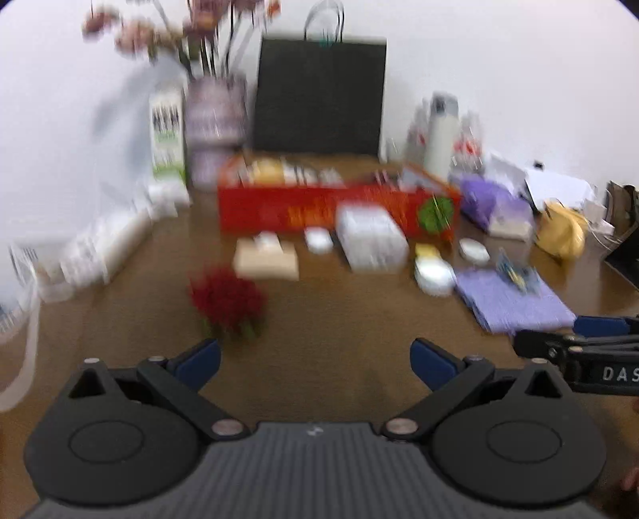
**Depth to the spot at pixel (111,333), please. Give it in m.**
roughly 0.198 m

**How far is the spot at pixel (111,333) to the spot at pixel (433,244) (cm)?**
roughly 38.2 cm

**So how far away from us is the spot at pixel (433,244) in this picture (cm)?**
roughly 37.9 cm

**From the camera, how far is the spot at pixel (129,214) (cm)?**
roughly 34.9 cm

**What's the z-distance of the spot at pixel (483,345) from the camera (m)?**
roughly 0.212 m

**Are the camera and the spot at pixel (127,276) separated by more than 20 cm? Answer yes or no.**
yes

